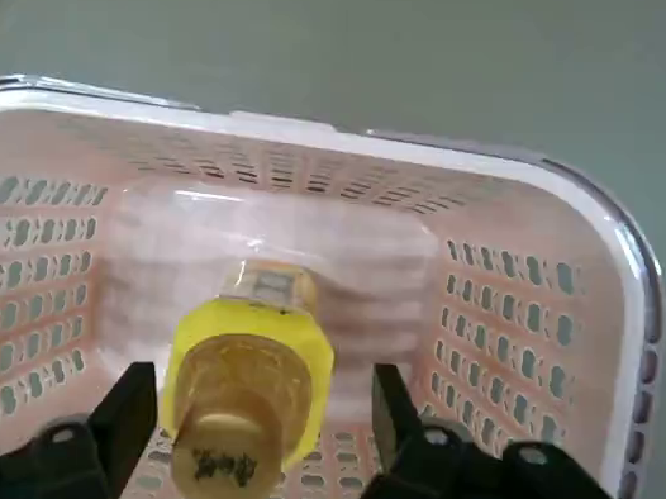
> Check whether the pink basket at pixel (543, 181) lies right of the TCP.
Yes.
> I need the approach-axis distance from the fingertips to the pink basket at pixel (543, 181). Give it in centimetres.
3.1 cm.
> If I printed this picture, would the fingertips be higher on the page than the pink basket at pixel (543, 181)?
No.
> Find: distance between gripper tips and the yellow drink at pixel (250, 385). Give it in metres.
0.011 m.
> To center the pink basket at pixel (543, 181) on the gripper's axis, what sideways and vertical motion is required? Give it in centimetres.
Right: 9.9 cm; up: 6.2 cm.
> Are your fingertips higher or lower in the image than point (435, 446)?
Higher.
